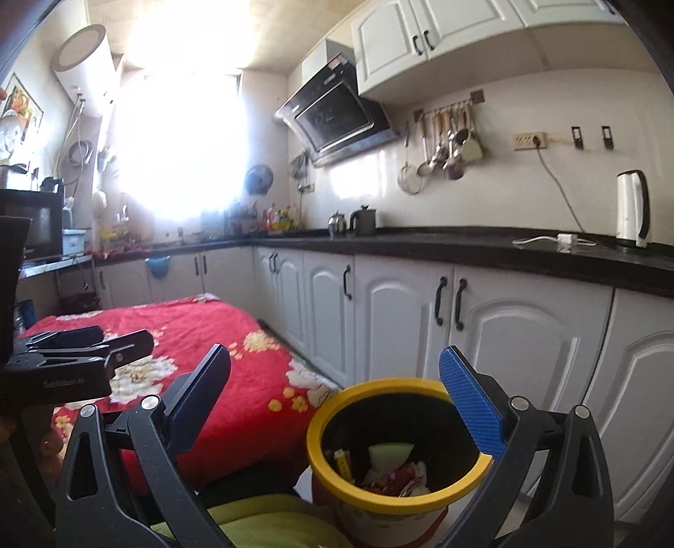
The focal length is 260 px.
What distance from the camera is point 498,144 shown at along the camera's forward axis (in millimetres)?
841

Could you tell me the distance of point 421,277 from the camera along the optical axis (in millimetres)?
668

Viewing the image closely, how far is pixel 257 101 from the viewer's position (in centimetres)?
224.7

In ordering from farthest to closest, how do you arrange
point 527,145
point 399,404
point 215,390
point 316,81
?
1. point 316,81
2. point 527,145
3. point 399,404
4. point 215,390

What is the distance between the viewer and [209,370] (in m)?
0.093

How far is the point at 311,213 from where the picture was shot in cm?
221.9

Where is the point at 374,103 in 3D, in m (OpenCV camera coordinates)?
(0.216, -0.952, 1.173)

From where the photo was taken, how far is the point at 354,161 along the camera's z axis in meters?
1.661

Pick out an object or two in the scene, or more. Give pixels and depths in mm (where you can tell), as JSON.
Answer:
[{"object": "black counter", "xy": [464, 245], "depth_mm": 523}, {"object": "white kettle", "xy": [632, 211]}, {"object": "plugged charger", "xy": [565, 240]}]

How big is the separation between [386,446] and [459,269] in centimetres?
42.2

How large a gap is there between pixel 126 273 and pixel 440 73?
2168mm

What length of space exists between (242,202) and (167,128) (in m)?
1.140

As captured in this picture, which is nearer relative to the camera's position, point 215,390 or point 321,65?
point 215,390

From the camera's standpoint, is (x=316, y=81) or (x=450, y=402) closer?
(x=450, y=402)

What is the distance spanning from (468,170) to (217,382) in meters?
1.246

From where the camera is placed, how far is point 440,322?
2.049 feet

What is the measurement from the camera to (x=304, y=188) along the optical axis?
227.8 cm

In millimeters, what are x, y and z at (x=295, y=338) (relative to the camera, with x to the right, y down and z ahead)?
(-228, 357, 1462)
